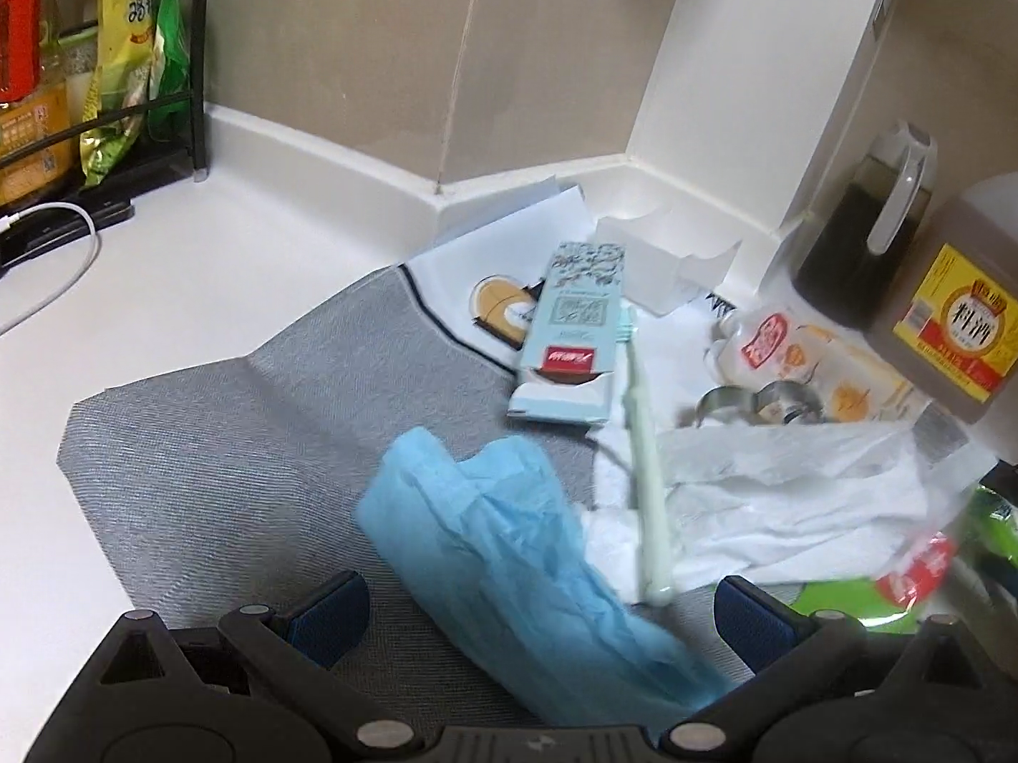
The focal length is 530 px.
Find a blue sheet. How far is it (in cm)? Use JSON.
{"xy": [482, 536], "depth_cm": 14.9}
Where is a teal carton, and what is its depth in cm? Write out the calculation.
Position in the image: (569, 348)
Edge pixels: (531, 327), (616, 336)
Span in the image = √((616 - 531)² + (336 - 327)²) = 85 px
Real span ≈ 3.8 cm
Distance from the camera = focal length · real span / span in the image = 530 · 3.8 / 85 = 23.7 cm
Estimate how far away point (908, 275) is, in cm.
36.1
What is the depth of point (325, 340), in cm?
22.4
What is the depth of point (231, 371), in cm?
18.9
